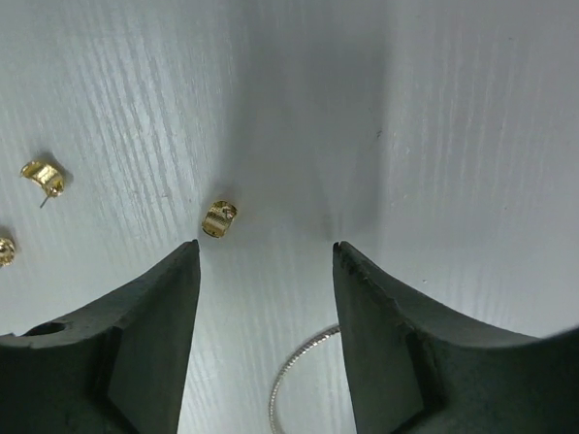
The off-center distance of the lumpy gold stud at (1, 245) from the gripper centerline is 10.0 centimeters left.
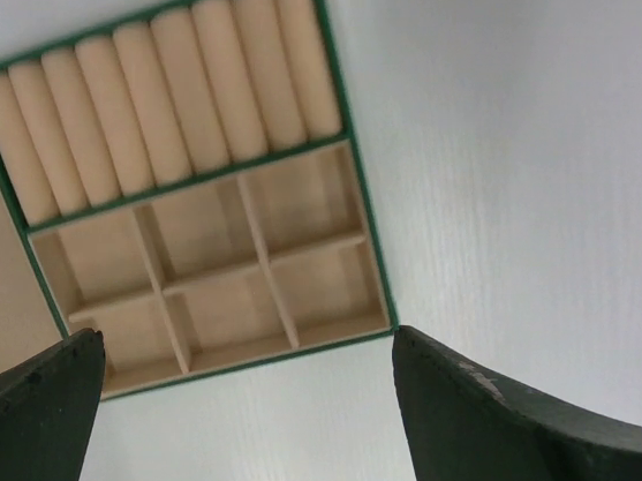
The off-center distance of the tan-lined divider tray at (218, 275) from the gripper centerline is 1.3 centimeters left.
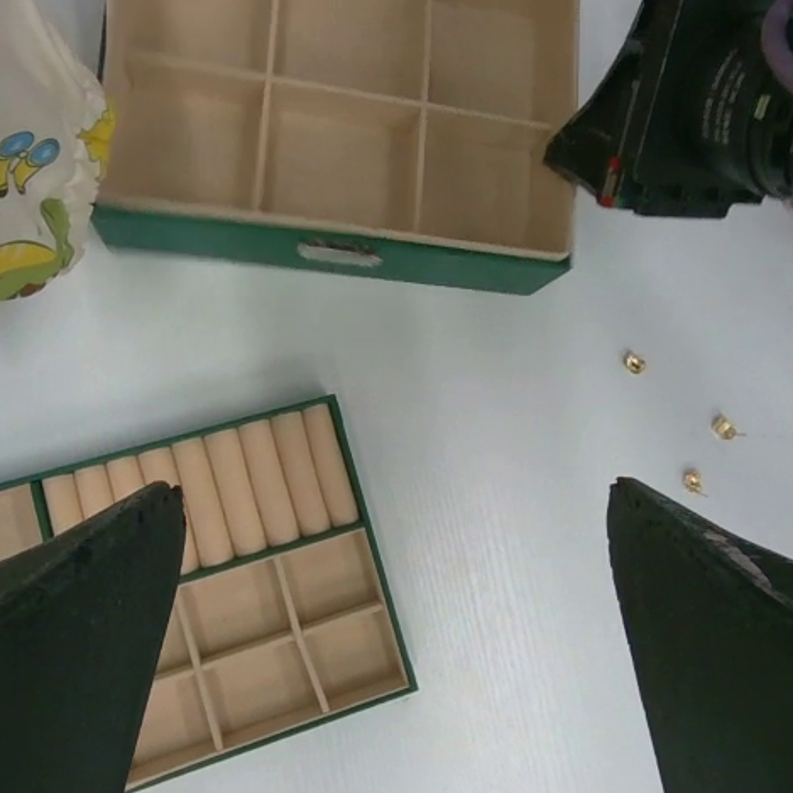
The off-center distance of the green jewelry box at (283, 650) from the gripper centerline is 5.8 centimeters left.
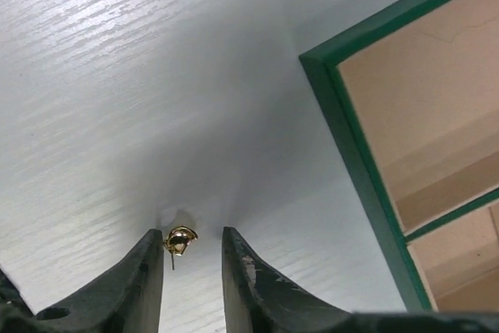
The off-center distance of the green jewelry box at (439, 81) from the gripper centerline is 8.4 centimeters right.
